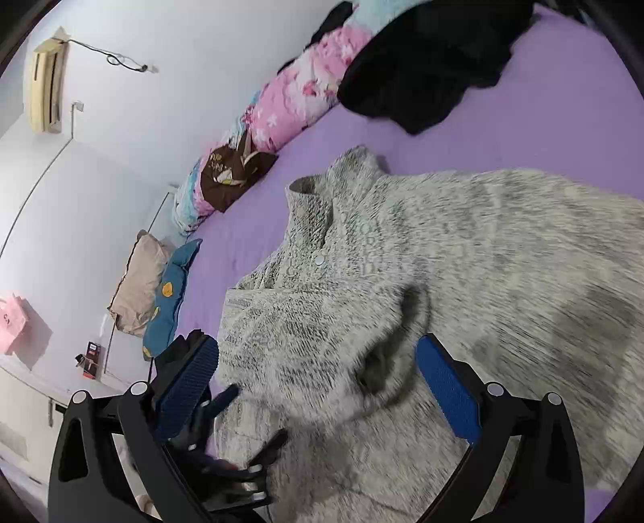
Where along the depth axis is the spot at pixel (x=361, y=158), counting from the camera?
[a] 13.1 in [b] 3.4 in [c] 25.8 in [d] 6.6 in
[a]

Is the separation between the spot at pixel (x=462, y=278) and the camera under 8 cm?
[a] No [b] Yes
[a]

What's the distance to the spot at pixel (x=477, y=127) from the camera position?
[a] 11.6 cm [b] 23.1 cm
[b]

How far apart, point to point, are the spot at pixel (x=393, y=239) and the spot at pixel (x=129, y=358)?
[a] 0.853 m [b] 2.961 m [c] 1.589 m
[c]

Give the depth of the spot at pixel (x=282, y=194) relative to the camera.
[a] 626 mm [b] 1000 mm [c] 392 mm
[a]

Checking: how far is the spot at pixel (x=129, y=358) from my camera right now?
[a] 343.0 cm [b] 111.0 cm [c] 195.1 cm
[b]

